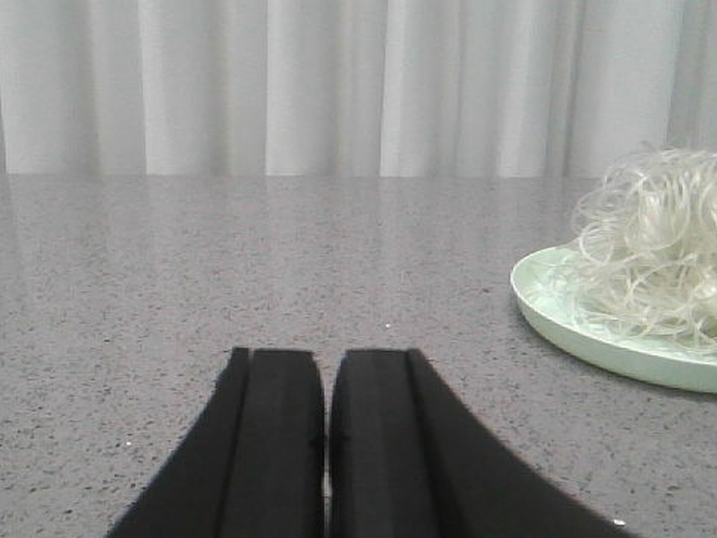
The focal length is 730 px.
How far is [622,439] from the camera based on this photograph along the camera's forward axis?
32.0 centimetres

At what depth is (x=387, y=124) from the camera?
2.562ft

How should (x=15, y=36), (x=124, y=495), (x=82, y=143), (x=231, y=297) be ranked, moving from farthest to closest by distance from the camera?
(x=82, y=143) > (x=15, y=36) > (x=231, y=297) > (x=124, y=495)

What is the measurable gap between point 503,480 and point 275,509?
0.96 inches

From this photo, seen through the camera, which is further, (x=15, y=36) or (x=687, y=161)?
(x=15, y=36)

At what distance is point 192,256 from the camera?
1.759ft

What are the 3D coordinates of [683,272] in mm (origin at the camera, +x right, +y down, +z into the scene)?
(166, 1, 384)

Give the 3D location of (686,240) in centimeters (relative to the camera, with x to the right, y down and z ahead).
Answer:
(16.8, -1.5, 38.5)

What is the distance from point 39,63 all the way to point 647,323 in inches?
25.70

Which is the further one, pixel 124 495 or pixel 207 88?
pixel 207 88

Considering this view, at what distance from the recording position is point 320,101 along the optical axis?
77.7 cm

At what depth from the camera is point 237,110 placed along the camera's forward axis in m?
0.78

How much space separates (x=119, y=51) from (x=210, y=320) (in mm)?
449

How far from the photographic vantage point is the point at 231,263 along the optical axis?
523mm

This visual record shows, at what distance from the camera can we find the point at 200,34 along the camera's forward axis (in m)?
0.75

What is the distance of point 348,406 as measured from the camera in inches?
3.98

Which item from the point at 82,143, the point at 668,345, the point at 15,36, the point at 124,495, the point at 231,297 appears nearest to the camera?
the point at 124,495

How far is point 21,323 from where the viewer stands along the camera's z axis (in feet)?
1.38

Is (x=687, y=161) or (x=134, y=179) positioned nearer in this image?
(x=687, y=161)

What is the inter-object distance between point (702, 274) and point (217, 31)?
55.6cm

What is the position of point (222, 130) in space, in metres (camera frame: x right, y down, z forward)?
(-0.151, -0.154, 0.795)

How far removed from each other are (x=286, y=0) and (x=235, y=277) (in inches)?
14.26

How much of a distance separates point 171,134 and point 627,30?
491 mm
